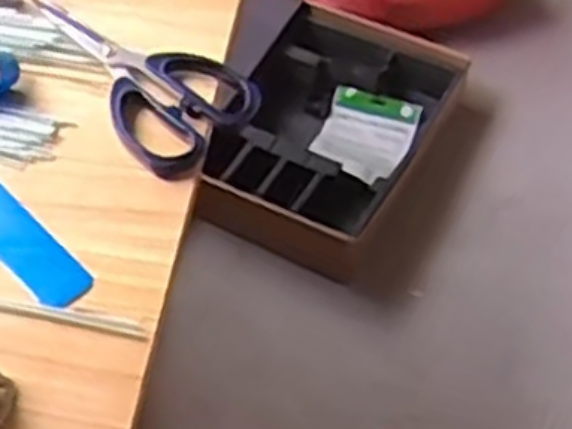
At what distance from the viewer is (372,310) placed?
3.809 feet

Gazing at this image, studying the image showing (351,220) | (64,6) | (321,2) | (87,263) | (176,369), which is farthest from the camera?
(321,2)

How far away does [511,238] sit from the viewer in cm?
126.4

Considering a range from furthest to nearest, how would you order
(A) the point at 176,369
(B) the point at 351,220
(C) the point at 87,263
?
(B) the point at 351,220 > (A) the point at 176,369 > (C) the point at 87,263

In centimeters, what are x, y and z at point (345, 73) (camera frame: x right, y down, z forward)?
(8.0, -19.1, 135.0)

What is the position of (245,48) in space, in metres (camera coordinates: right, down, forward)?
(-0.055, -0.221, 1.304)

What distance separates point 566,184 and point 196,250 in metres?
0.506

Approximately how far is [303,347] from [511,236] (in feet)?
1.108

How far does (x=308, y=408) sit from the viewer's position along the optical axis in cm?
106.6

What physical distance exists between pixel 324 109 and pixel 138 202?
75.1cm

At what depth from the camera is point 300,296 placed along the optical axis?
1.140m

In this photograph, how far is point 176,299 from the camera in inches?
42.14

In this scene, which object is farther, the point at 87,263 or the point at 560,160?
the point at 560,160

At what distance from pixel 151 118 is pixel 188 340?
1.486 feet

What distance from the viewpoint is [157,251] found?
588 mm

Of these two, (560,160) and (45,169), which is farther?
(560,160)

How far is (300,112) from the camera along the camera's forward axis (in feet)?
4.366

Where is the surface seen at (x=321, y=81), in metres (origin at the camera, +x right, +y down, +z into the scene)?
(0.047, -0.181, 1.345)

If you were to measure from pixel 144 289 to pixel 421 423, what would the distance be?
1.970ft

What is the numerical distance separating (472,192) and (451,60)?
18.4cm

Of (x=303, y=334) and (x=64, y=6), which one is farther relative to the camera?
(x=303, y=334)

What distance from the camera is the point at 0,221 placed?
59.6 cm

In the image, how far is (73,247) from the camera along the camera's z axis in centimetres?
59.0
